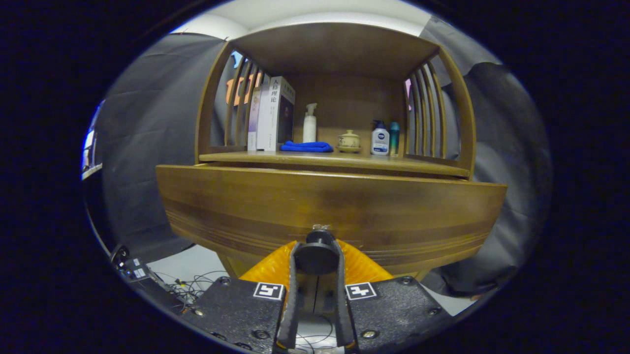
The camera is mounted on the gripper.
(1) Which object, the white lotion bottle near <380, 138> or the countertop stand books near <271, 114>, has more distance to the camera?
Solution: the white lotion bottle
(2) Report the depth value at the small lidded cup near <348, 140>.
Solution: 19.0 inches
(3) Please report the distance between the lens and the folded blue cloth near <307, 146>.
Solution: 17.1 inches
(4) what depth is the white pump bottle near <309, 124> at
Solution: 20.1 inches
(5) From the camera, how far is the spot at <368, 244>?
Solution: 5.5 inches
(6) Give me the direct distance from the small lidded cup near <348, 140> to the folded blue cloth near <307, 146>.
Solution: 5.5 inches
